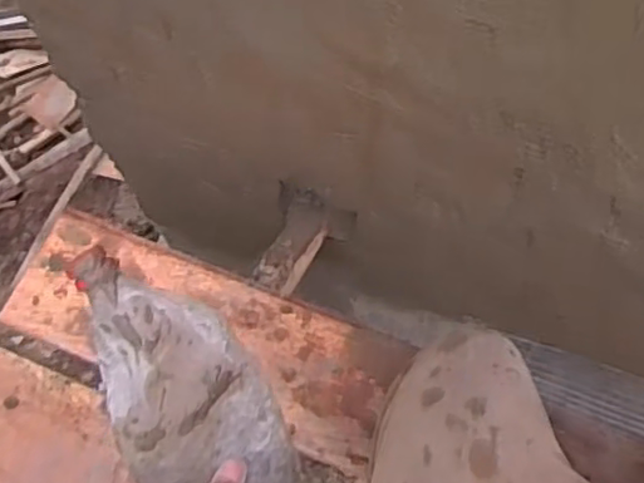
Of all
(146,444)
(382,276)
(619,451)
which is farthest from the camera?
(382,276)

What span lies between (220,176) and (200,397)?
2.239 ft

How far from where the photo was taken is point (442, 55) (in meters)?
0.68

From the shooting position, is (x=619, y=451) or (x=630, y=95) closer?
(x=630, y=95)

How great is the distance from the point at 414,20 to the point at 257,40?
0.662 feet

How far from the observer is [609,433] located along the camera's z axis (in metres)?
0.88

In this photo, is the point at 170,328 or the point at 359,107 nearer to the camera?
the point at 170,328

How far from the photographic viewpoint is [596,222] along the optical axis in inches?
32.41

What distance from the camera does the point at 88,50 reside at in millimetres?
963

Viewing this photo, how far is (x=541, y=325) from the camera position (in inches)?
43.97

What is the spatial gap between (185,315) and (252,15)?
0.36 meters

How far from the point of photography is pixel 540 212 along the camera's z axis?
2.797 ft

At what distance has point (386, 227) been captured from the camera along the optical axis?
1.06 meters

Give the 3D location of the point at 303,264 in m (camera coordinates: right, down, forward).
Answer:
(-0.027, 0.033, 1.120)

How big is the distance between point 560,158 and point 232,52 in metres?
0.37

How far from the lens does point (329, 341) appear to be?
37.05 inches

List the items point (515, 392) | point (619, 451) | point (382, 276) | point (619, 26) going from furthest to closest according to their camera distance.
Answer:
point (382, 276), point (619, 451), point (515, 392), point (619, 26)

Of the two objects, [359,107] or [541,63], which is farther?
[359,107]

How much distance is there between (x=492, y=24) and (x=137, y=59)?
0.47 m

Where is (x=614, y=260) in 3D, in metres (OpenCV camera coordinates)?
(0.351, 0.023, 0.878)

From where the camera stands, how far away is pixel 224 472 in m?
0.54

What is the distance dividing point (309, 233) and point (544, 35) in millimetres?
581

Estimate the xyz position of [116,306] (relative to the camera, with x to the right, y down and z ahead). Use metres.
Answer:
(-0.135, 0.043, 0.512)
